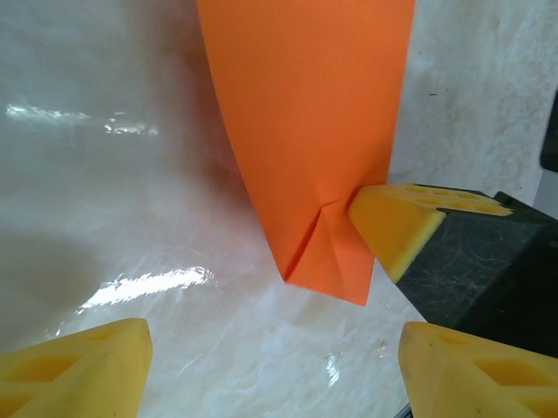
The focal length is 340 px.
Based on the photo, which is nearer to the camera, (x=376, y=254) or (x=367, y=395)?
(x=376, y=254)

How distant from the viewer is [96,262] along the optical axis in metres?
0.100

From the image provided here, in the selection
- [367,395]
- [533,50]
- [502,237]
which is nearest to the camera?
[502,237]

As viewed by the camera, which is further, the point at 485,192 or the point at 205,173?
the point at 485,192

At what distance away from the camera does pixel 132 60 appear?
0.303 feet

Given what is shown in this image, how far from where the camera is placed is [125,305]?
0.360ft

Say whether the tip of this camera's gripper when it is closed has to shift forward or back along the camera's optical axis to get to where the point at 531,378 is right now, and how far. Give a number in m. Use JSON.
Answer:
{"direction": "back", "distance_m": 0.027}

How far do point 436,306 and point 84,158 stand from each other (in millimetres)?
128

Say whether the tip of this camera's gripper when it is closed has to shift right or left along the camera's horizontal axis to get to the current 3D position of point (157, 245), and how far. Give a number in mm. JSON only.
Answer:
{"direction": "left", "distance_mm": 39}

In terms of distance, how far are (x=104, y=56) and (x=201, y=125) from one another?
0.034 m

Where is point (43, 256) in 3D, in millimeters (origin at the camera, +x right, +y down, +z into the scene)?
(-61, 12, 90)

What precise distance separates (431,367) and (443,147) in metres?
0.213

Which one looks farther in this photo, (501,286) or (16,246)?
(501,286)

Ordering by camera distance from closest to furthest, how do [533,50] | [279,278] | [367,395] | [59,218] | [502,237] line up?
[59,218] → [502,237] → [279,278] → [367,395] → [533,50]

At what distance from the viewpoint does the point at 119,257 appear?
0.104 m

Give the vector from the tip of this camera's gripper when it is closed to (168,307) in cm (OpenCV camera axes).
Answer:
(-3.8, 0.0, 2.8)

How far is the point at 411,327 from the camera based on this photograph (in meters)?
0.087

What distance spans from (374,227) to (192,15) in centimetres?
9.5

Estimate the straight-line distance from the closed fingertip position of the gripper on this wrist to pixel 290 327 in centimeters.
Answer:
8.6

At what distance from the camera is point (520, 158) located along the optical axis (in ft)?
1.391

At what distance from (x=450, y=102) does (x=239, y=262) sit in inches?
7.77

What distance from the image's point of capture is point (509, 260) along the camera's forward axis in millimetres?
118

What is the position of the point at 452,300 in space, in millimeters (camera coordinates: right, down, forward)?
(66, 33, 127)

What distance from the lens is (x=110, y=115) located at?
9.2 centimetres

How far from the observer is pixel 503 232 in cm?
11.4

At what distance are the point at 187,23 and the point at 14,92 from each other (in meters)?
0.050

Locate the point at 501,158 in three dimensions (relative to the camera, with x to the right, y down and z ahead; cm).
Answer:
(24.6, -5.7, 36.6)
